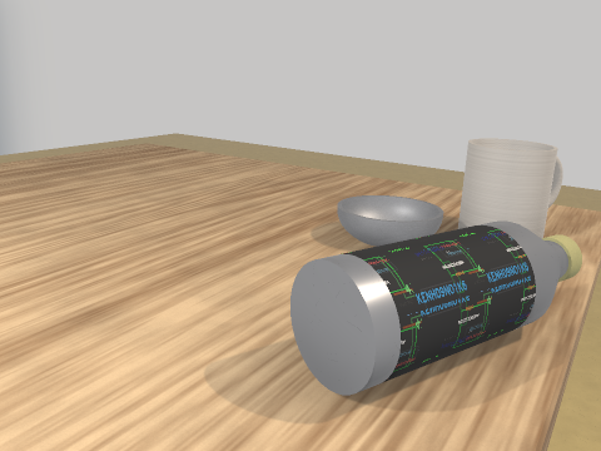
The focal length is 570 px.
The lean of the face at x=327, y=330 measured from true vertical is 0°.
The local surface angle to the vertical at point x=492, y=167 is 0°.
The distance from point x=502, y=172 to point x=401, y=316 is 28 cm.
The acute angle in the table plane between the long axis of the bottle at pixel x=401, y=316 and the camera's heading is 54°.
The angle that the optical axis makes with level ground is 16°.
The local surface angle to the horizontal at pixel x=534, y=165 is 90°.
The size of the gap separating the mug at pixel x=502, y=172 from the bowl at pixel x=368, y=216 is 3 cm.
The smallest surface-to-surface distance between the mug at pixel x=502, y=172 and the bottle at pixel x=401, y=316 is 11 cm.
